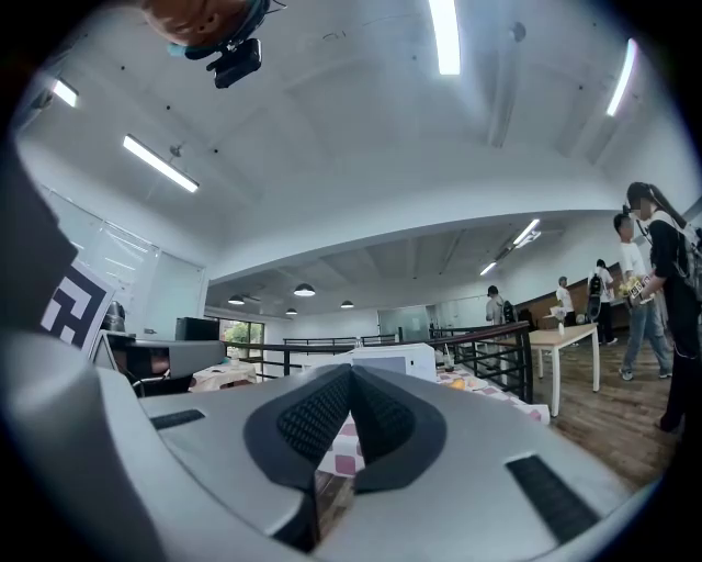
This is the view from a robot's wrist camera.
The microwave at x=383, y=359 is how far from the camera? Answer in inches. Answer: About 31.6 inches.
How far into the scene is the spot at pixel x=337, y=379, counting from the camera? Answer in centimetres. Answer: About 9.0 centimetres.
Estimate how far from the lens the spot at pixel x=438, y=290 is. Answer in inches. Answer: About 181.3 inches.
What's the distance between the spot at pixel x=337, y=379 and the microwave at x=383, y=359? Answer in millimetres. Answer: About 816 millimetres.
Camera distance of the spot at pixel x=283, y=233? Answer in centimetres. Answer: About 227.0 centimetres.
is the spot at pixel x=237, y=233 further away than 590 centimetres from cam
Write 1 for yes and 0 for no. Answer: 0
